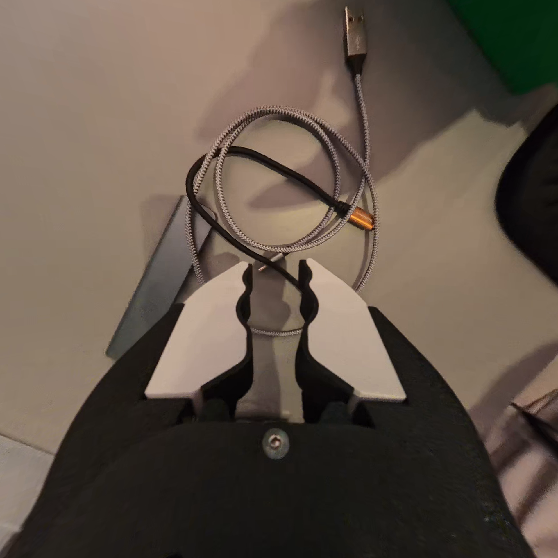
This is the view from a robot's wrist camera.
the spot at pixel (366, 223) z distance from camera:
18 cm
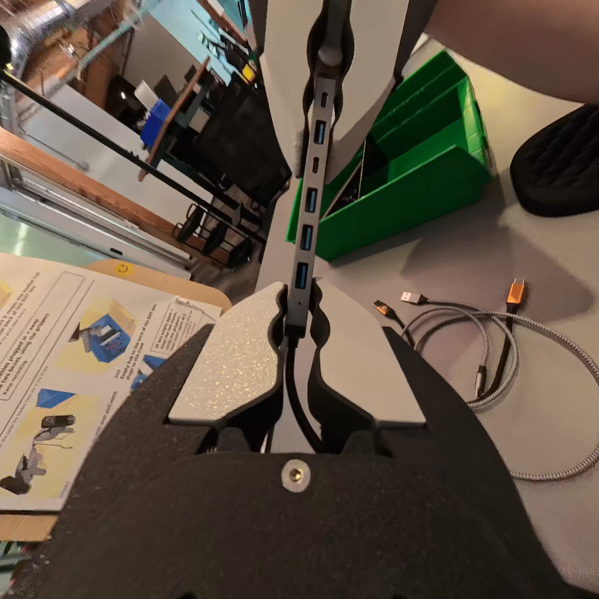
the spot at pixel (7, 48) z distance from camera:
130 cm
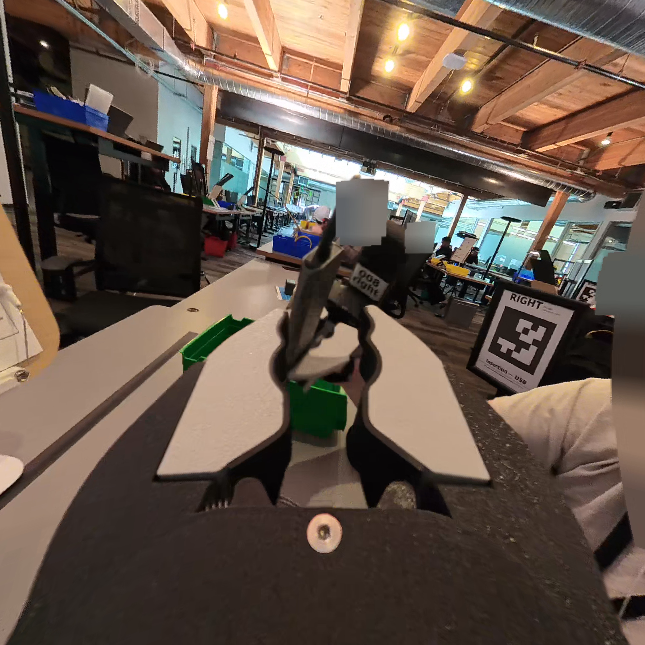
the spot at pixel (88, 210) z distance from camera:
250 cm
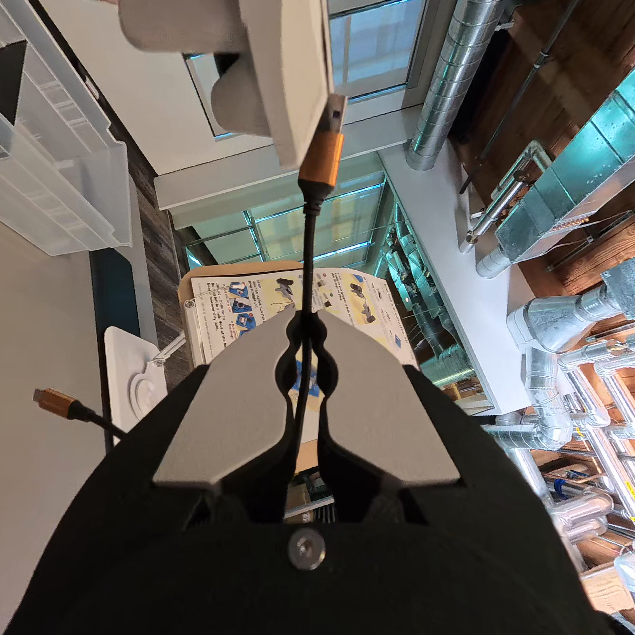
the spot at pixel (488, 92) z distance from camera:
317 cm
